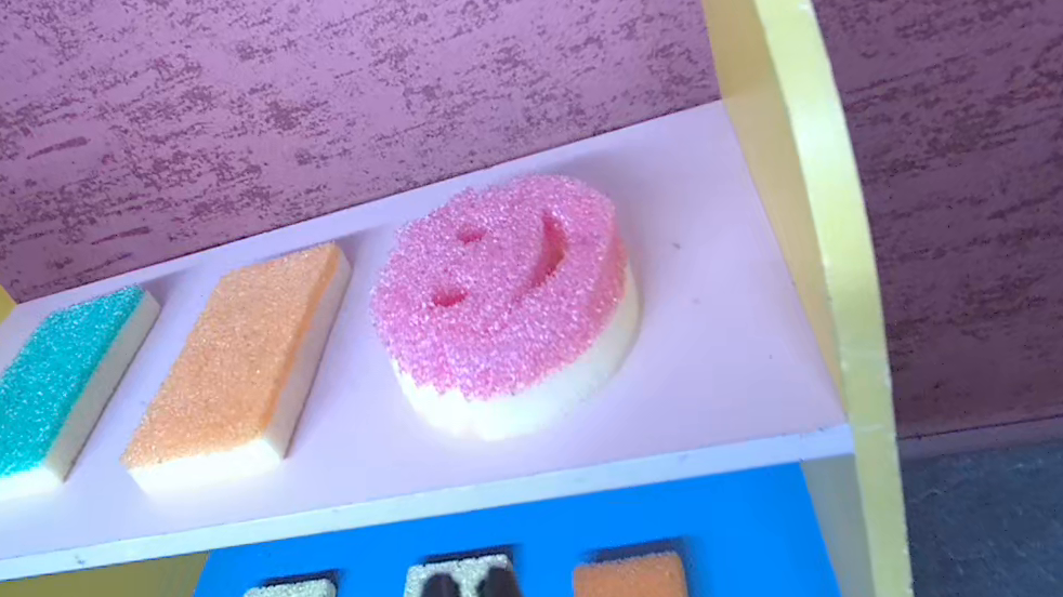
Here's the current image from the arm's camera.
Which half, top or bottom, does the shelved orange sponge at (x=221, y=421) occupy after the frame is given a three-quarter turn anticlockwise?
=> top
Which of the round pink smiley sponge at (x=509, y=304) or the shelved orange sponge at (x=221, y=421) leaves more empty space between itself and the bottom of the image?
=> the round pink smiley sponge
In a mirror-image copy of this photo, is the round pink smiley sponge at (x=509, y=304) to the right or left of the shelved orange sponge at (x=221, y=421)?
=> left
